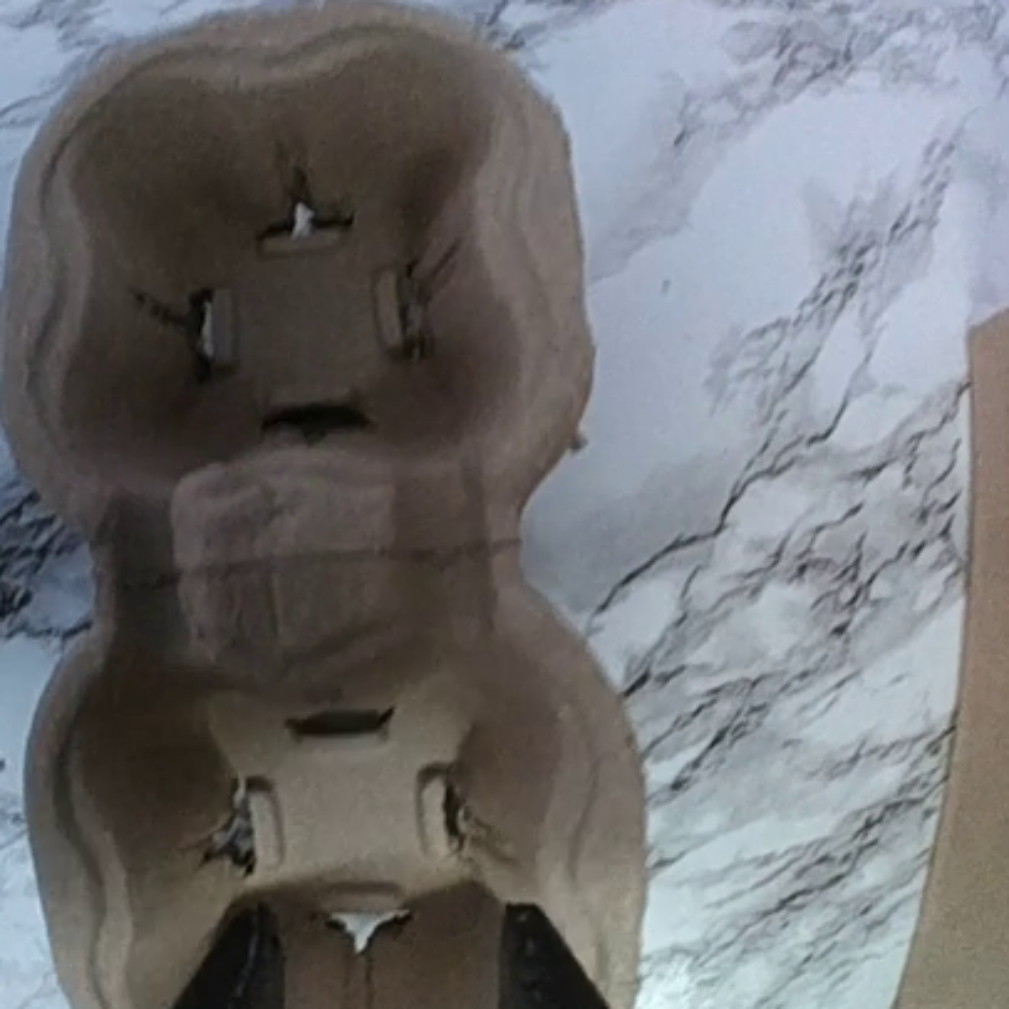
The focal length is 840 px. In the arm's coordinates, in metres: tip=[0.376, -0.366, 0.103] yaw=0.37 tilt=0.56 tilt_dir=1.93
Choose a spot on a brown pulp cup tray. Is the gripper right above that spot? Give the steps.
Brown pulp cup tray: at (298, 348)
Where the gripper would land: (390, 821)
Error right in the image ≈ -0.019 m
Error up in the image ≈ 0.098 m
Image right, in the arm's axes = (cos(yaw), sin(yaw)) = (cos(0.37), sin(0.37)) = (0.932, 0.362)
Image up, in the arm's axes = (-sin(yaw), cos(yaw)) = (-0.362, 0.932)
Move = error right × image right + error up × image up = -0.019 × (0.932, 0.362) + 0.098 × (-0.362, 0.932) = (-0.053, 0.084) m
Target = tip + move = (0.376, -0.366) + (-0.053, 0.084) = (0.323, -0.282) m
Length of the move = √((-0.053)² + 0.084²) = 0.099 m
Lined up (within 0.02 m)? 0.099 ≥ 0.02, so no
